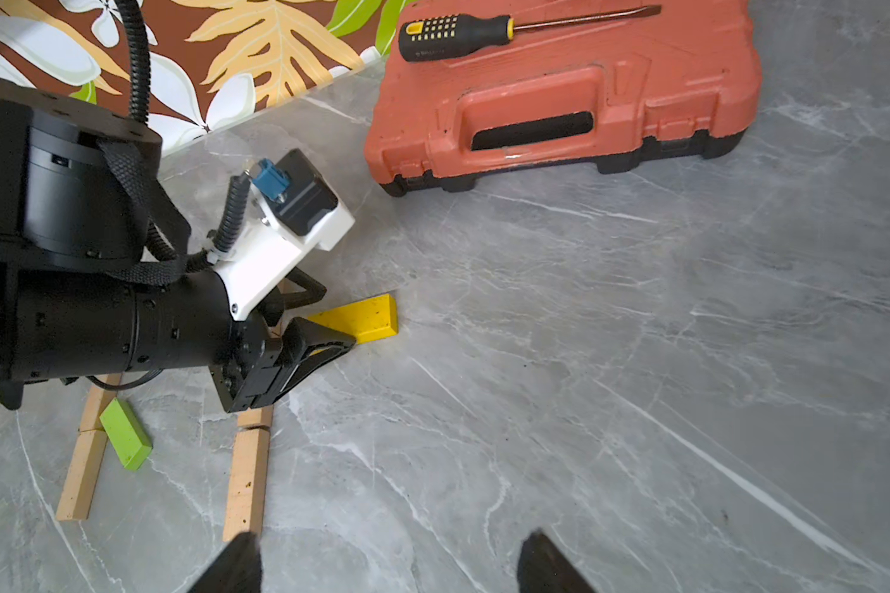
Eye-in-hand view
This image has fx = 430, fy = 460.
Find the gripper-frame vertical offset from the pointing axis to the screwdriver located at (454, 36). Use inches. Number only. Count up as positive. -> +4.7
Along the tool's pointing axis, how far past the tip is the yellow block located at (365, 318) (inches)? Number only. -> 9.5
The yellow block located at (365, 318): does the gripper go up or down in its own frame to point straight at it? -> down
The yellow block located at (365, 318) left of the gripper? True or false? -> True
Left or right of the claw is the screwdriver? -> right
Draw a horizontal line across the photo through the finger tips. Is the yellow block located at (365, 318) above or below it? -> Above
